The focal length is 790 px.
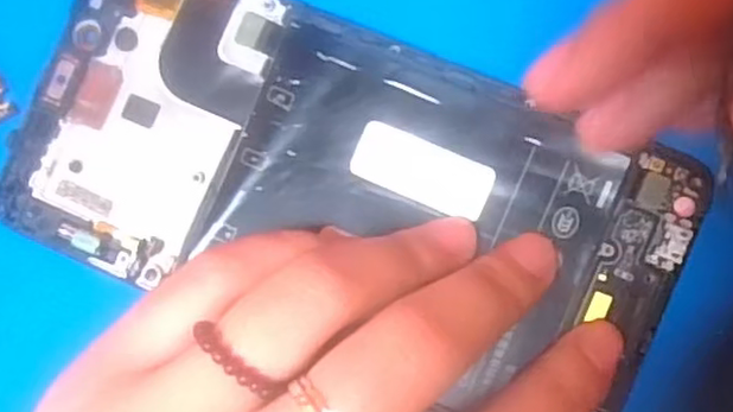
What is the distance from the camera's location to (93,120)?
18.7 cm

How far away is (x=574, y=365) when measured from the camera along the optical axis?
0.153m

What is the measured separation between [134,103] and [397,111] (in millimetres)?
61

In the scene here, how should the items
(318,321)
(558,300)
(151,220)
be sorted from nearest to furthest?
(318,321) < (558,300) < (151,220)

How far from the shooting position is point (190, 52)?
0.184m

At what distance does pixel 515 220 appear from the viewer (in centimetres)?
17.0

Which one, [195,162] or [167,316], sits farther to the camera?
[195,162]

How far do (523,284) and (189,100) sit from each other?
0.284 ft

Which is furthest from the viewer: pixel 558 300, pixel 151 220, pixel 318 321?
pixel 151 220

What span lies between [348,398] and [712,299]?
0.305 feet

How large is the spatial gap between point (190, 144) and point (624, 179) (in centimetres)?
9.6

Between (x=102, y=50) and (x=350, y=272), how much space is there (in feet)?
0.298

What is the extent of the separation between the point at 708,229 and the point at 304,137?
0.302ft

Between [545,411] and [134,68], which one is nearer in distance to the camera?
[545,411]

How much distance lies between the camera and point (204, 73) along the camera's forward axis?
0.184 meters

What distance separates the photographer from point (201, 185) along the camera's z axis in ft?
0.594

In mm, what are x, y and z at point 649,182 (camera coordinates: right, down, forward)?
(60, -5, 165)

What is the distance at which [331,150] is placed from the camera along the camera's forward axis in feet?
0.582

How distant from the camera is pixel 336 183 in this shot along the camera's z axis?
0.177m

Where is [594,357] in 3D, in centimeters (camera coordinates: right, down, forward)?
(4.6, 3.0, 15.5)

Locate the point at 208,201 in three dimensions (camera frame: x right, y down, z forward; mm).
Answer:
(-35, -1, 180)

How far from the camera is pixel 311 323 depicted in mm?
132
